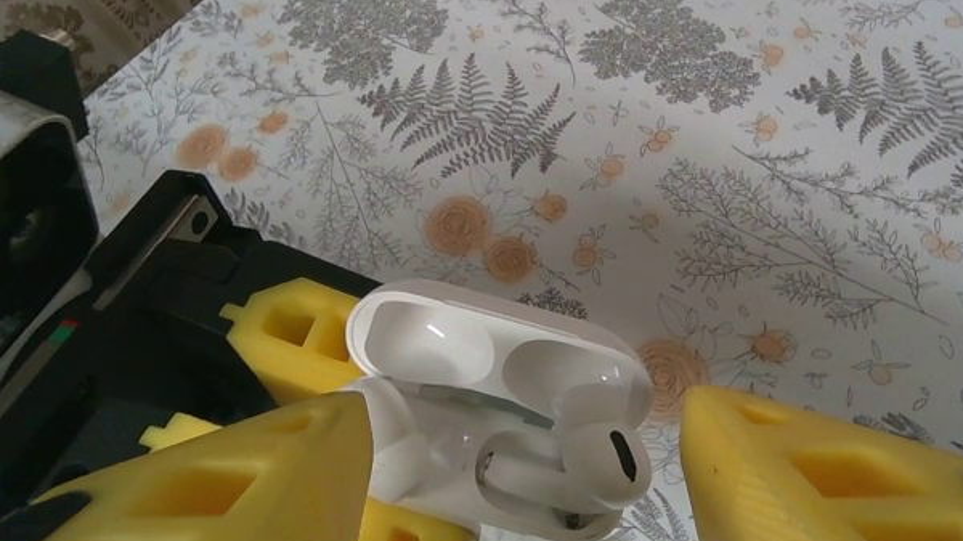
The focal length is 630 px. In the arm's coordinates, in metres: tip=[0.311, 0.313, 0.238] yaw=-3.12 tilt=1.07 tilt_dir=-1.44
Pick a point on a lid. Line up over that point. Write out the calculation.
Lid: pixel (419, 331)
Where the gripper would land: (553, 455)
Offset right in the image ≈ -0.025 m
Offset up in the image ≈ 0.023 m
Image right, in the arm's axes = (cos(yaw), sin(yaw)) = (cos(-3.12), sin(-3.12)) = (-1.000, -0.022)
Image up, in the arm's axes = (-sin(yaw), cos(yaw)) = (0.022, -1.000)
Move = offset right * image right + offset up * image up = -0.025 * (-1.000, -0.022) + 0.023 * (0.022, -1.000) = (0.026, -0.022) m
Goal = tip + move = (0.311, 0.313) + (0.026, -0.022) = (0.337, 0.291) m
Length of the move = sqrt(0.026^2 + (-0.022)^2) = 0.034 m
Lined up before moving (within 0.02 m)? 0.034 >= 0.02, so no
